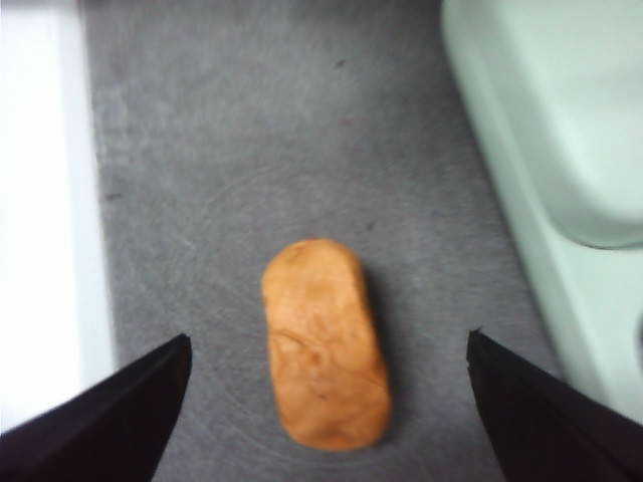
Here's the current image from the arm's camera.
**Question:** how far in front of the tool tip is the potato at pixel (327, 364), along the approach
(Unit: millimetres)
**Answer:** 55 millimetres

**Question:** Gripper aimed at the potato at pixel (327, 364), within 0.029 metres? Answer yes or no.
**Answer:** No

